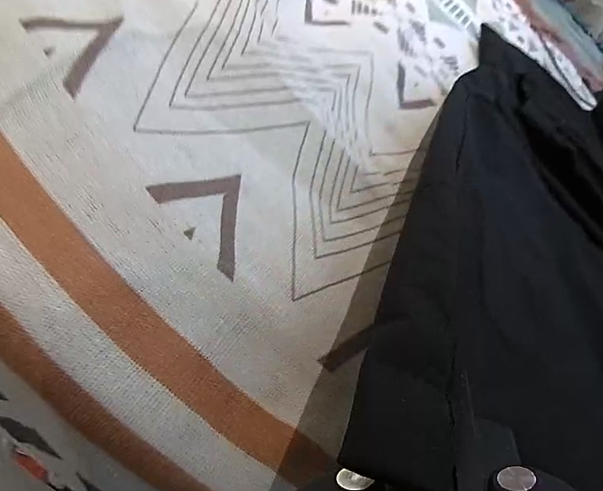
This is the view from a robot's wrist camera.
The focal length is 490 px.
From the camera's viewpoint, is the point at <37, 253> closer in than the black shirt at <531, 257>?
Yep.
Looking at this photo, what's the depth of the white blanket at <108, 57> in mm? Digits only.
160
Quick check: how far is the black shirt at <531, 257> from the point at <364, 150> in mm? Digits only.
125
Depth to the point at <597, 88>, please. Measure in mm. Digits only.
847
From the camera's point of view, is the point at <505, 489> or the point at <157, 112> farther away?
point at <157, 112>
